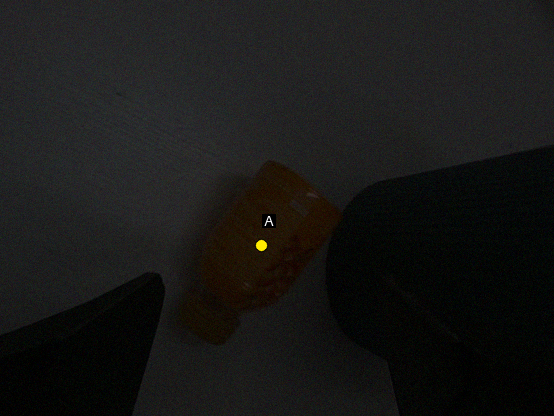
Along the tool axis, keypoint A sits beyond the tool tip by six centimetres.
